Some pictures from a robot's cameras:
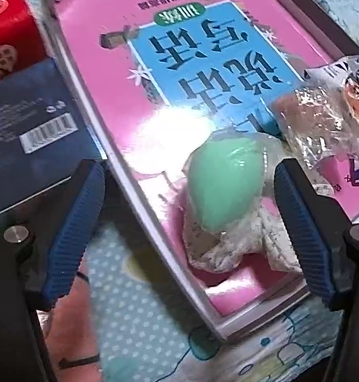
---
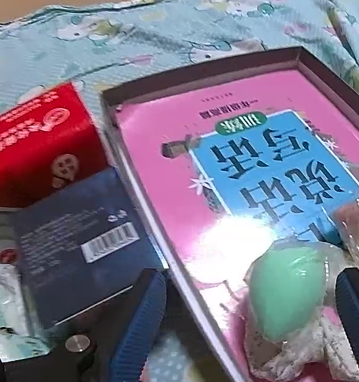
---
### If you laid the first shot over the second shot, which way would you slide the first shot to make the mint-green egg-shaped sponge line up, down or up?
down

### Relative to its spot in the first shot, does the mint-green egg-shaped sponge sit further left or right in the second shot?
right

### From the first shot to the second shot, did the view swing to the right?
no

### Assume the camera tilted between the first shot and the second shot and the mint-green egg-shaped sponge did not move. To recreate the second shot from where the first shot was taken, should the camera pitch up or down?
up

